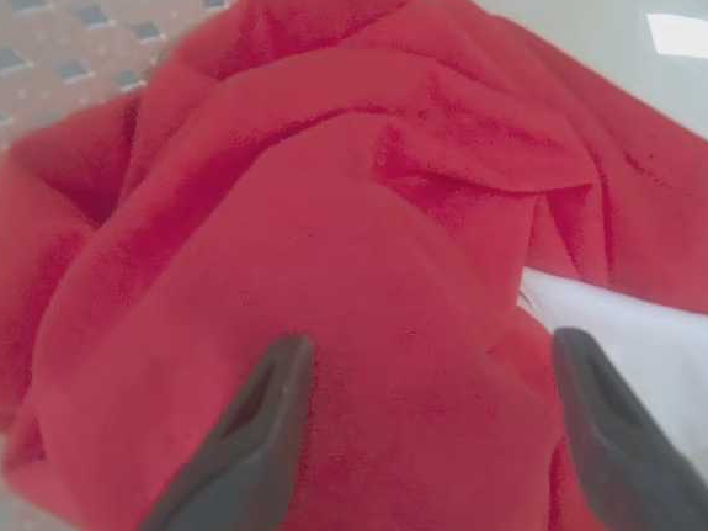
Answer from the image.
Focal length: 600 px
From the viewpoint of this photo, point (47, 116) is 7.0in away.
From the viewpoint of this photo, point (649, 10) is 7.7in away.
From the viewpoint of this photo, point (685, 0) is 7.5in away.
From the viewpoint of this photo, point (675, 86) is 7.7in away.
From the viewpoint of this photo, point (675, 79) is 7.7in away.
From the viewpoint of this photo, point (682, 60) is 7.7in away.
